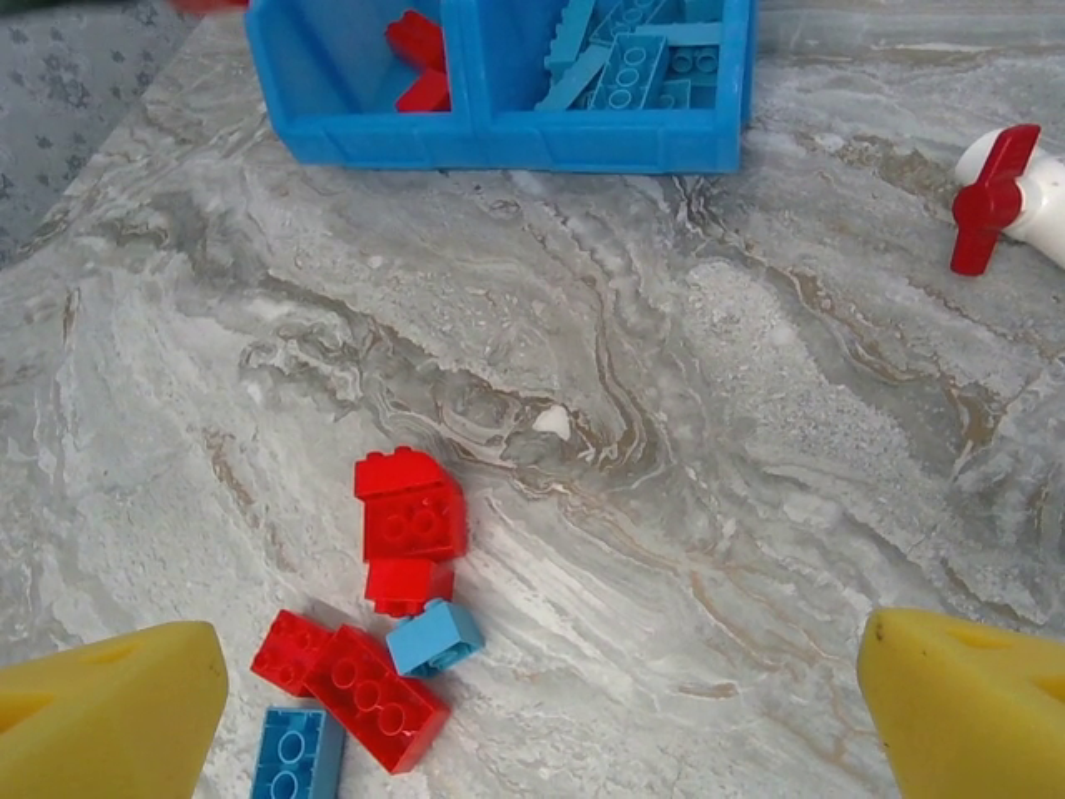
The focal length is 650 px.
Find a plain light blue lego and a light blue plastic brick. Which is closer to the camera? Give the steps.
Plain light blue lego: pixel (563, 95), depth ≈ 40.7 cm
Light blue plastic brick: pixel (302, 748), depth ≈ 28.8 cm
Compare the depths: 28.8 < 40.7
Closer to the camera: light blue plastic brick
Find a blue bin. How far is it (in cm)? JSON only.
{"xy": [335, 82], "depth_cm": 47.0}
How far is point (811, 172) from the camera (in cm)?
37.6
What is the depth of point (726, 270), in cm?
36.2
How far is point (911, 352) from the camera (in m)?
0.315
